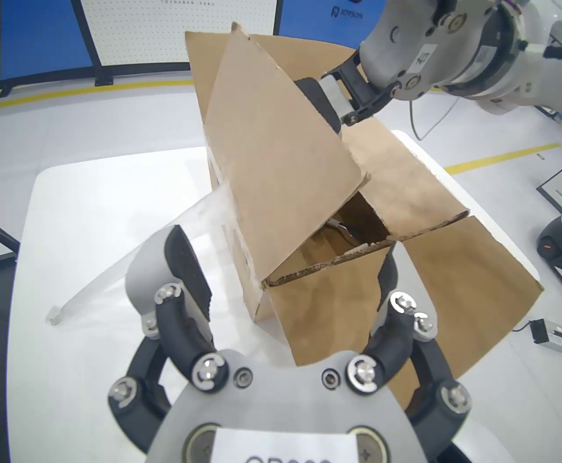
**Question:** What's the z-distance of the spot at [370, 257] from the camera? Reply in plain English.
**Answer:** Close to 20.7 cm.

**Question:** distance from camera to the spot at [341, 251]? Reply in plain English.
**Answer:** I'd estimate 39.1 cm.

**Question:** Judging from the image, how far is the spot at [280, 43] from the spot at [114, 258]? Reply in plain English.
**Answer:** It's about 41.2 cm.

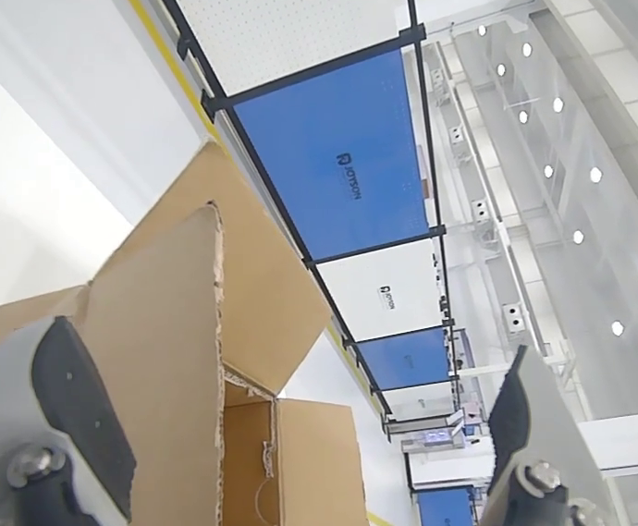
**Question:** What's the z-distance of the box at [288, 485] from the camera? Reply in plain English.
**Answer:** Close to 46.9 cm.

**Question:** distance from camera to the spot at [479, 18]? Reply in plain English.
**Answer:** I'd estimate 660.5 cm.

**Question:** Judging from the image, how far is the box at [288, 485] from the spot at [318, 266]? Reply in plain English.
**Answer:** It's about 297.2 cm.

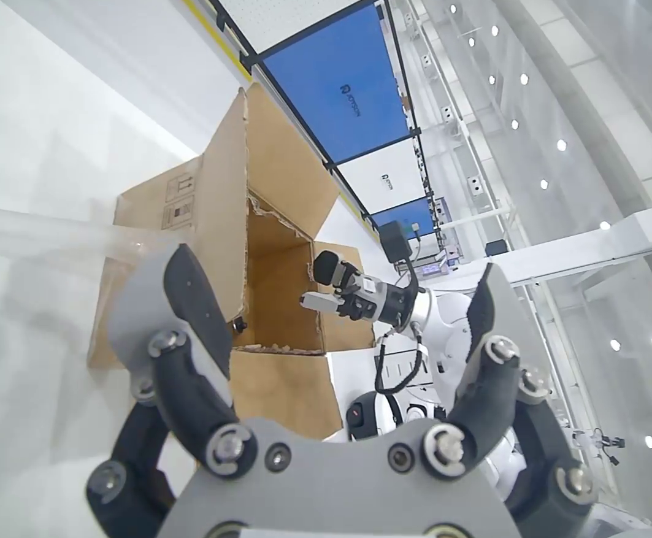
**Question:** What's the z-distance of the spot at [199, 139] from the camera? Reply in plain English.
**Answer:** Close to 155.2 cm.

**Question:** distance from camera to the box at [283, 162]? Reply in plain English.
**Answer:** I'd estimate 46.4 cm.

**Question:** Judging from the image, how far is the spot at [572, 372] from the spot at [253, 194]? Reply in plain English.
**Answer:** It's about 744.5 cm.

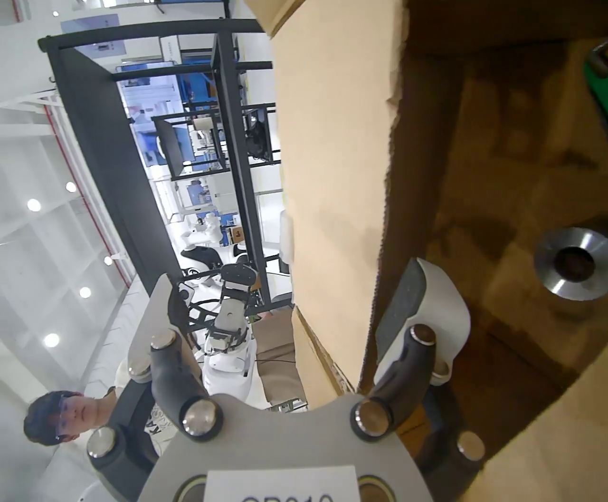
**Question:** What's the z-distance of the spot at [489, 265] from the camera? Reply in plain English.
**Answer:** Close to 19.0 cm.

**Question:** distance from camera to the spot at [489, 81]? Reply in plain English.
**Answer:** I'd estimate 15.0 cm.

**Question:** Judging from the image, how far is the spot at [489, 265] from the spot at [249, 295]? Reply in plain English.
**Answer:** It's about 32.8 cm.

